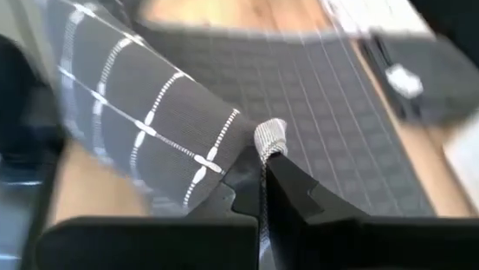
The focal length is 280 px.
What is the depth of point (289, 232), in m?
0.070
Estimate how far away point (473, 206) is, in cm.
39.7
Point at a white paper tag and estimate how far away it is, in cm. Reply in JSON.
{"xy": [404, 82], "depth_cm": 48.2}
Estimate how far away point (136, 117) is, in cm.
12.1
